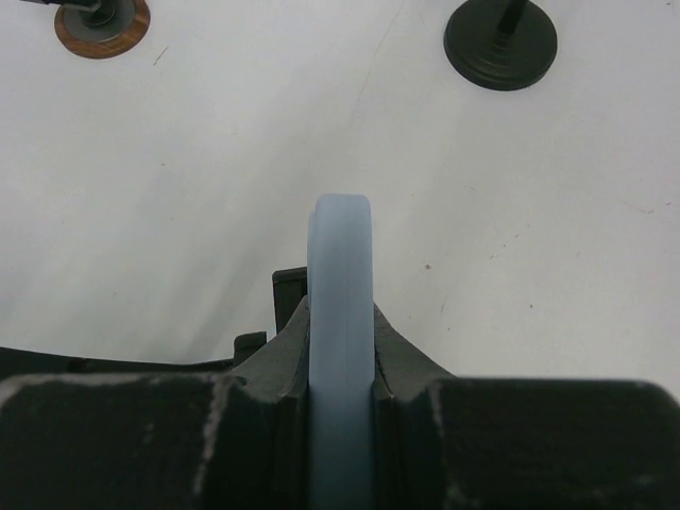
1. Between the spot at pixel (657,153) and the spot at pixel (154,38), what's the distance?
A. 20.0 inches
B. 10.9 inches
A
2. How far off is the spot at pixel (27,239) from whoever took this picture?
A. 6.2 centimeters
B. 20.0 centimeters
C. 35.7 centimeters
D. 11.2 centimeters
C
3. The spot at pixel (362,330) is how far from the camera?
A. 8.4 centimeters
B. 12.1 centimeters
A
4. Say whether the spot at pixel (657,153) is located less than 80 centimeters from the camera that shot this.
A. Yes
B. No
A
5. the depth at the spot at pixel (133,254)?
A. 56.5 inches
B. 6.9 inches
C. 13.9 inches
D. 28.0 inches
C
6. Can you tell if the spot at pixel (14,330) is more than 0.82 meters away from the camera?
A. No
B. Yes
A
